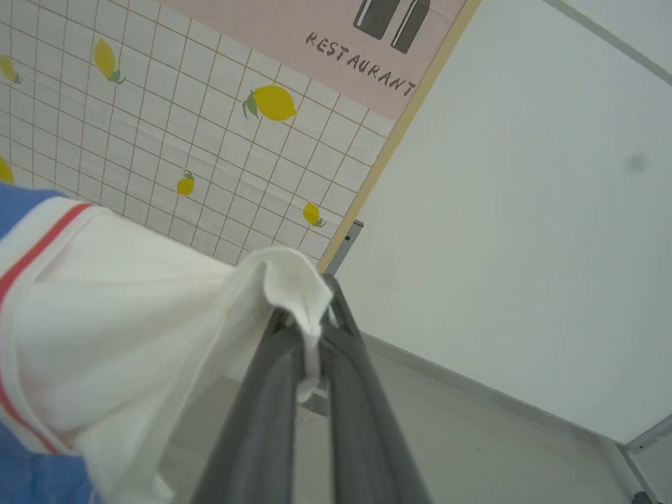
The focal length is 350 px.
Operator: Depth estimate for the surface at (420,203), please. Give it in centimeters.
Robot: About 80.7 centimeters
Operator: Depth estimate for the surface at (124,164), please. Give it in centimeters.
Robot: About 60.4 centimeters
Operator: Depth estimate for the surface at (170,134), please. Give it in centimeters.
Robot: About 57.4 centimeters
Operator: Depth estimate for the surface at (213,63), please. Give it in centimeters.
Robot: About 52.0 centimeters
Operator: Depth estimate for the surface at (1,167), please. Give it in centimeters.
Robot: About 61.5 centimeters
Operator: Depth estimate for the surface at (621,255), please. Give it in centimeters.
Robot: About 84.8 centimeters
